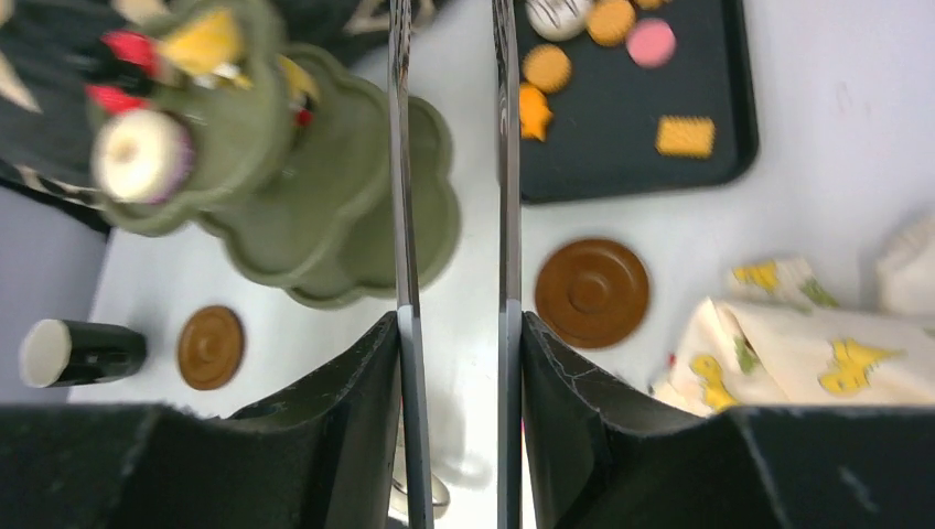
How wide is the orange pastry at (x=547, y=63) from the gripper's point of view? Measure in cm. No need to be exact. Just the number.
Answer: 6
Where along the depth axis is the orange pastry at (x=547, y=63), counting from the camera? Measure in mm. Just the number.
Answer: 513
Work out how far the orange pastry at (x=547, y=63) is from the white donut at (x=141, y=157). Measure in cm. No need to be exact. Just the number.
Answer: 39
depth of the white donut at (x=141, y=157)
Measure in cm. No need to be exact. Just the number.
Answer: 33
